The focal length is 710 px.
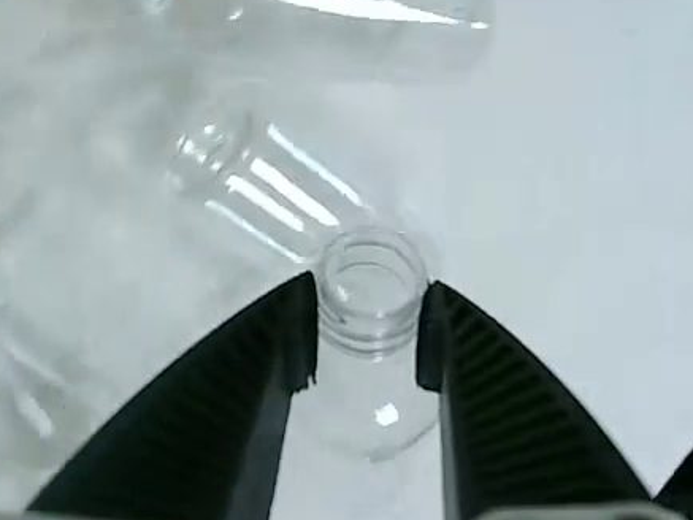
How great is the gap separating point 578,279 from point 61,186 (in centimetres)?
22.1

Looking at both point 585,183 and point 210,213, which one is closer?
point 210,213

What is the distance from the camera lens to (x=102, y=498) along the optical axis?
0.287 ft

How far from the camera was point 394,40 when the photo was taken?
8.90 inches

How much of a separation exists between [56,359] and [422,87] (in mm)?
141

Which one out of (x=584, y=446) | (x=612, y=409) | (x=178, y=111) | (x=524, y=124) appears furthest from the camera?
(x=612, y=409)

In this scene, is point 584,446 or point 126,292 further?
point 126,292

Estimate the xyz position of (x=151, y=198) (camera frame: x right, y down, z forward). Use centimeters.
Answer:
(-5.6, -1.8, 20.7)

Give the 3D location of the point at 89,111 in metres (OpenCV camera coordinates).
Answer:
(-0.067, -0.039, 0.190)

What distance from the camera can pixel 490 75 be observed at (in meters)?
0.251

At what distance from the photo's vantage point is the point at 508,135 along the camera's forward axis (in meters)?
0.265

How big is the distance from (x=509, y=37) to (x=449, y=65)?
1.08 inches

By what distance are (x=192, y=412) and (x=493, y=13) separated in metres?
0.188

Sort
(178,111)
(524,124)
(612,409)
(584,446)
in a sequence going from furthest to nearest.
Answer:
(612,409) → (524,124) → (178,111) → (584,446)

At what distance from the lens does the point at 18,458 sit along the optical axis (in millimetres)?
213

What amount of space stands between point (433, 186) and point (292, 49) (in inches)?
2.93

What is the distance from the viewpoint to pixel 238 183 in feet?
0.717

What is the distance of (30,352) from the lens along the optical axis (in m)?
0.205

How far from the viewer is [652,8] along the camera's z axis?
28.0cm

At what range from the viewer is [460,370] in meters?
0.115

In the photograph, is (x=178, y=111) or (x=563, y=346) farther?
(x=563, y=346)

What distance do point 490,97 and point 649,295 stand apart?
162mm

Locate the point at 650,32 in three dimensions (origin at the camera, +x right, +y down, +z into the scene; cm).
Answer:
(12.5, -9.3, 28.5)
